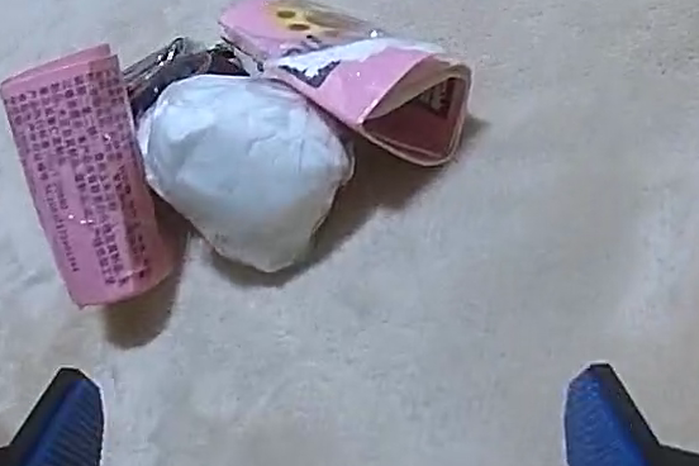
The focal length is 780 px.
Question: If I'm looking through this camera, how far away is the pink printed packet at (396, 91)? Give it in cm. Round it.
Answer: 17

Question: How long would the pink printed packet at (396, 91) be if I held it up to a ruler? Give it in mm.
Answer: 69

